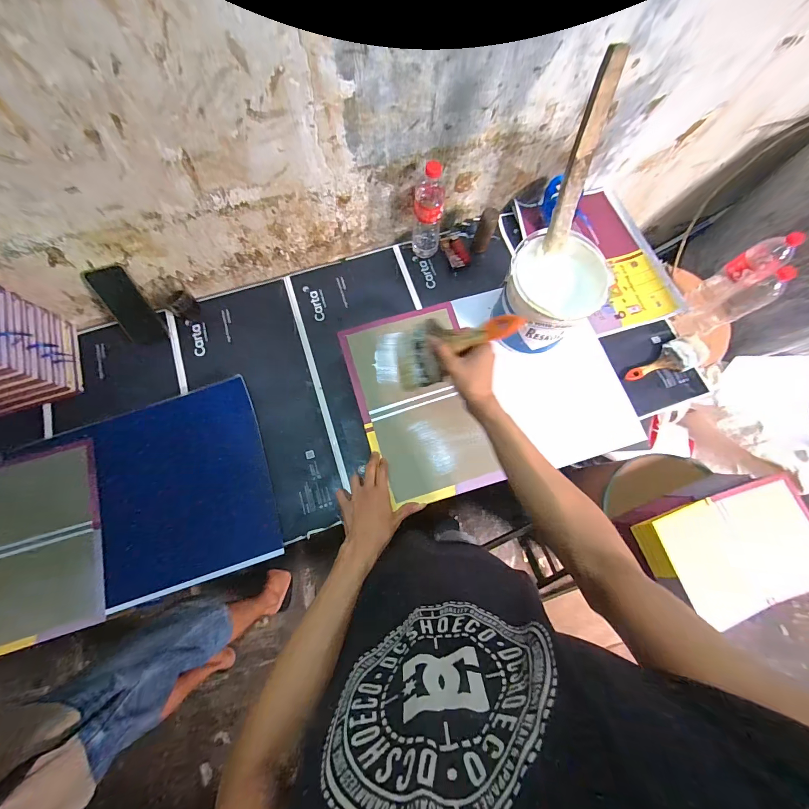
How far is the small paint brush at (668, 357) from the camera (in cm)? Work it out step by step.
Opposite edges: (627, 371), (709, 356)
Actual size across the view ≈ 19.0 cm
Size in the image = √((709 - 627)² + (371 - 356)²) = 83 px
Focal length ≈ 340 px
Distance = focal length × actual size / size in the image = 340 × 19.0 / 83 = 77.8 cm
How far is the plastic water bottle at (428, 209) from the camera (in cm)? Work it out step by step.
Opposite edges: (430, 160), (426, 259)
Actual size across the view ≈ 22.2 cm
Size in the image = √((430 - 426)² + (259 - 160)²) = 99 px
Distance = focal length × actual size / size in the image = 340 × 22.2 / 99 = 76.2 cm
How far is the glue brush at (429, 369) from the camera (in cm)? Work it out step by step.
Opposite edges: (401, 387), (519, 316)
Actual size across the view ≈ 19.8 cm
Size in the image = √((519 - 401)² + (387 - 316)²) = 138 px
Distance = focal length × actual size / size in the image = 340 × 19.8 / 138 = 48.8 cm
